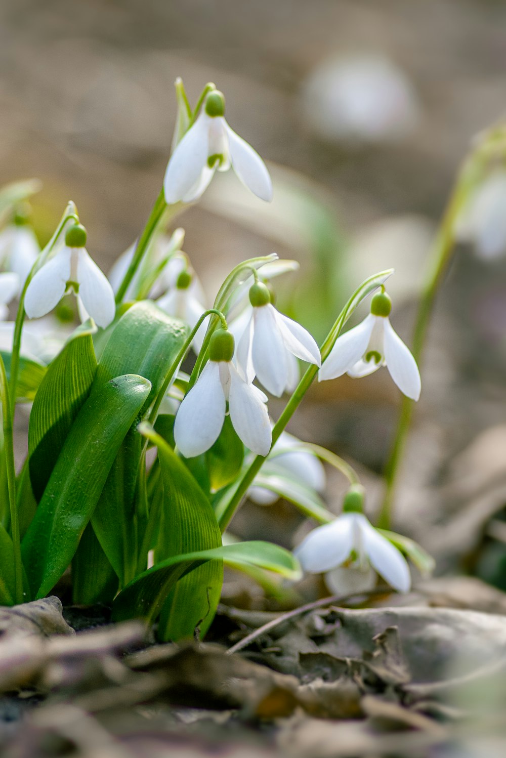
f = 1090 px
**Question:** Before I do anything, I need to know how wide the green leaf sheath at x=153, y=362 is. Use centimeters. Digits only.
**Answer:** 1.6

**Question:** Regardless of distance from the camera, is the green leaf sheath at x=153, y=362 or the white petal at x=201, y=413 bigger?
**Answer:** green leaf sheath

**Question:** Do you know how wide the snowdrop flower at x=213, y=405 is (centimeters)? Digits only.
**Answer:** 2.0

